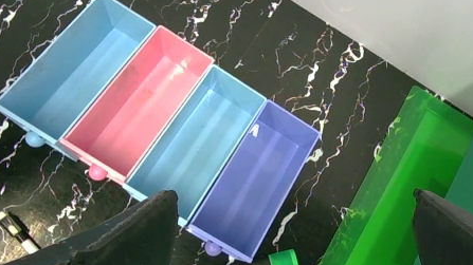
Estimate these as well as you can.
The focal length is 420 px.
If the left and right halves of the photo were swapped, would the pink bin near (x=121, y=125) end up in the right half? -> yes
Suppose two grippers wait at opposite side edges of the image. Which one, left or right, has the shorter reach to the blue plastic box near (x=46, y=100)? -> left
